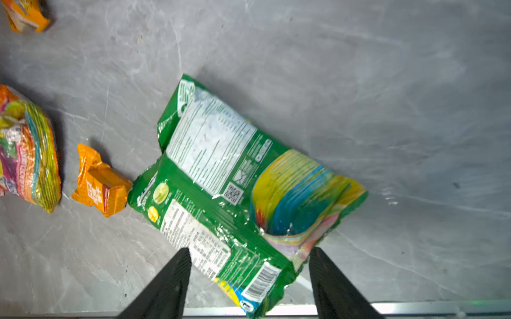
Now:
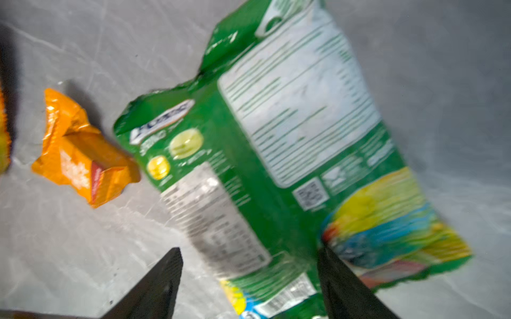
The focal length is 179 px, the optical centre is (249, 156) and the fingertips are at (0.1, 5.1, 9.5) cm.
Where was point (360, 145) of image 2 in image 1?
[246, 152]
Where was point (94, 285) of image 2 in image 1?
[114, 282]
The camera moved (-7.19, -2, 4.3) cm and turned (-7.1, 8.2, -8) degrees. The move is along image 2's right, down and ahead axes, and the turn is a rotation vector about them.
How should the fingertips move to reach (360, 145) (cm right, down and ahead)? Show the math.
Same point in image 1: (246, 152)
Lens distortion: small
Without the rotation = (246, 152) rotated by (7.1, -8.2, 8) degrees = (222, 127)
Shift in x = 222 - 360 = -138 px
Pixels from centre = 222 - 249 = -27 px
Depth = (focal length · move right - pixels from centre · move ahead) / shift = (179 · (-7.19) - (-27) · 4.3) / (-138) = (-1287.01 - (-116.1)) / (-138) = -1170.91 / (-138) = 8.5 cm
Right of the camera = (x - centre x) · depth / focal length = (360 - 249) · 8.5 / 179 = 5.3 cm
Down from the camera = (y - centre y) · depth / focal length = (145 - 156) · 8.5 / 179 = -0.5 cm
From the fingertips = (right, down, depth) - fingertips = (5.3, -0.5, 8.5) - (0.1, 5.1, 9.5) = (5.2, -5.6, -1.0) cm
Between the fingers? no
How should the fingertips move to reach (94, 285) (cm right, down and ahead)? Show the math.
Same point in image 1: (114, 282)
Lens distortion: small
Without the rotation = (114, 282) rotated by (7.1, -8.2, 8) degrees = (65, 243)
Shift in y = 243 - 285 = -42 px
Pixels from centre = 243 - 156 = 87 px
Depth = (focal length · move down - pixels from centre · move ahead) / shift = (179 · (-2) - 87 · 4.3) / (-42) = (-358 - 374.1) / (-42) = -732.1 / (-42) = 17.4 cm
Right of the camera ≈ -15.1 cm
Down from the camera ≈ 11.8 cm
From the fingertips = (right, down, depth) - fingertips = (-15.1, 11.8, 17.4) - (0.1, 5.1, 9.5) = (-15.2, 6.7, 7.9) cm
Between the fingers? no
